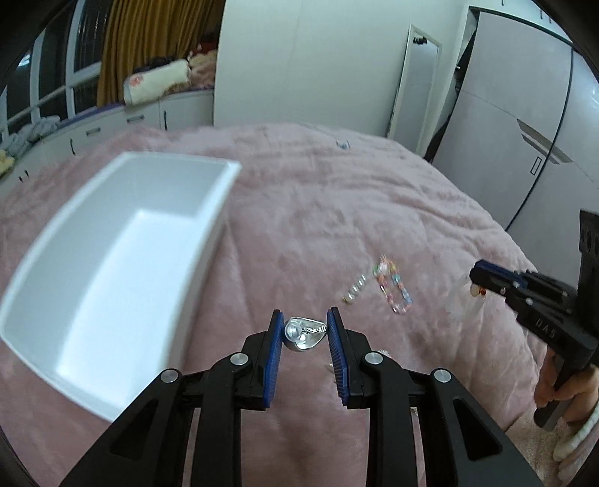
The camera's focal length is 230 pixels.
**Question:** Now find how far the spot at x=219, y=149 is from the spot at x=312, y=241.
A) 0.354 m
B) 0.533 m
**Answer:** A) 0.354 m

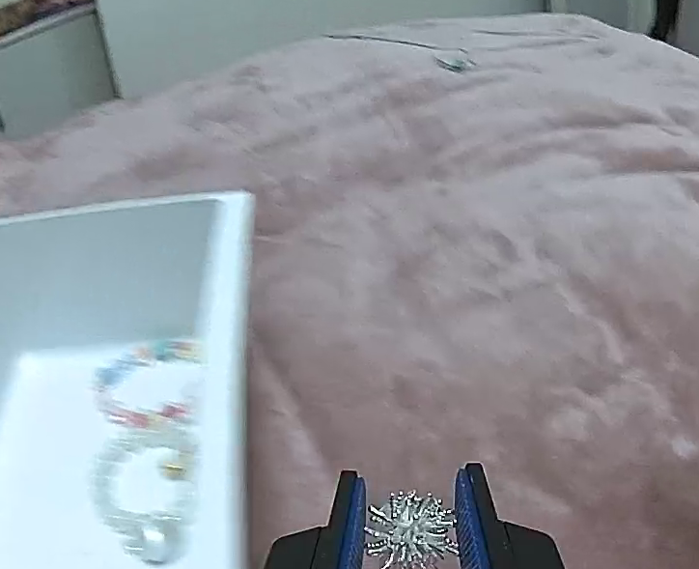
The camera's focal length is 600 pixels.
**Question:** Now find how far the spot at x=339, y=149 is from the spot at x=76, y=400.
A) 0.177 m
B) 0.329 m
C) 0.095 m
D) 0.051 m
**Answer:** B) 0.329 m

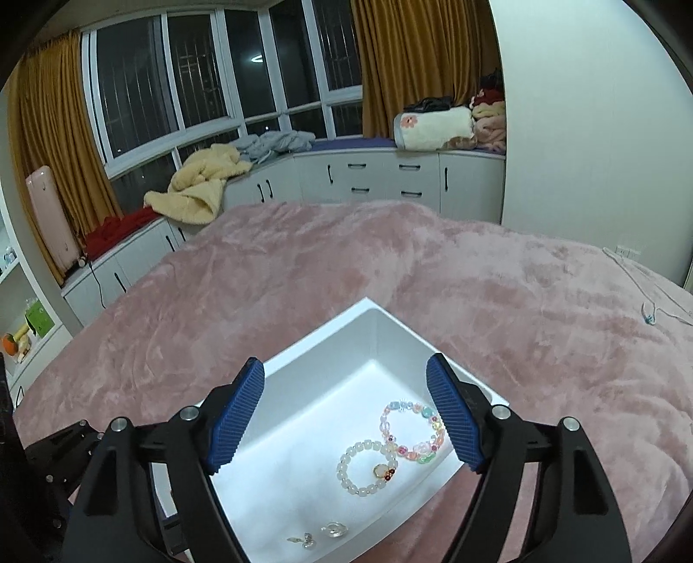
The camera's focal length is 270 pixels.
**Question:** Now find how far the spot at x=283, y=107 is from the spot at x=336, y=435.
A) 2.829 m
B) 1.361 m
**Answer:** A) 2.829 m

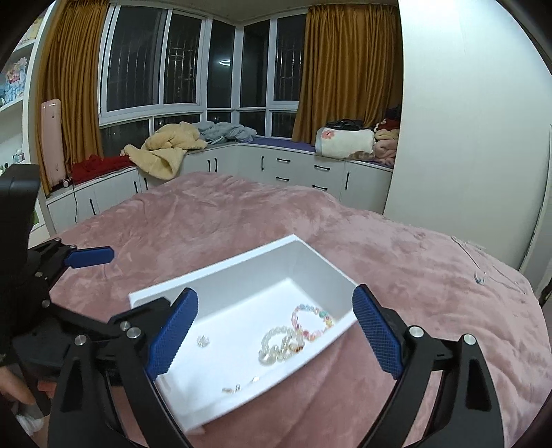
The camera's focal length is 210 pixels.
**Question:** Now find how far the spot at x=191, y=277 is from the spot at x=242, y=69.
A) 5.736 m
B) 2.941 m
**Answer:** B) 2.941 m

